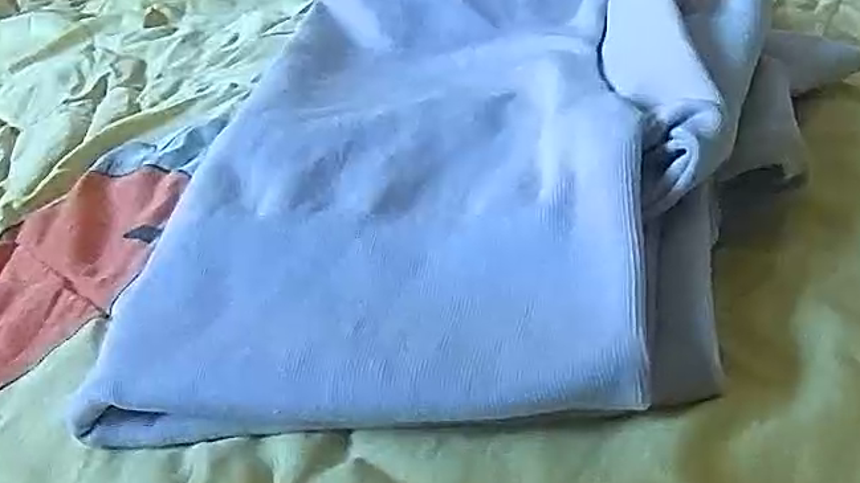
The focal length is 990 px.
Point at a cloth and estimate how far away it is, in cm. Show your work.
Pixel: (452, 211)
Endpoints: (176, 211), (800, 166)
Apparent size = √((800 − 176)² + (211 − 166)²) = 626 px
Physical size ≈ 16.6 cm
Distance from the camera = focal length × physical size ÷ apparent size = 990 × 16.6 ÷ 626 = 26.3 cm
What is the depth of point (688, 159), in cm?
21.7
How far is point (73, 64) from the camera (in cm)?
45.0
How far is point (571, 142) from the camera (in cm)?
23.4
